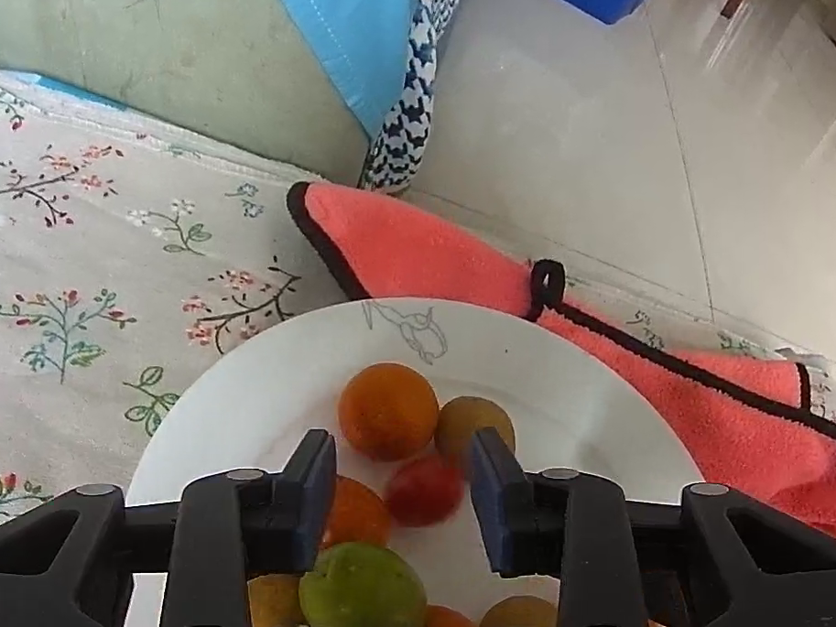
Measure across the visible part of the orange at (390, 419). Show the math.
Actual size ≈ 3.1 cm
Edge pixels: (372, 365), (403, 459)
Size in the image = √((403 - 372)² + (459 - 365)²) = 99 px
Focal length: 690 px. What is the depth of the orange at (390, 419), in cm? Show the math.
Depth = focal length × actual size / size in the image = 690 × 3.1 / 99 = 21.6 cm
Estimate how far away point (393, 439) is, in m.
0.205
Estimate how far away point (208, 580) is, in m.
0.073
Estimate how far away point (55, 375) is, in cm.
21.6
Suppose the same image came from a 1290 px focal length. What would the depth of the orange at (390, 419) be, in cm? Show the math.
Depth = focal length × actual size / size in the image = 1290 × 3.1 / 99 = 40.4 cm
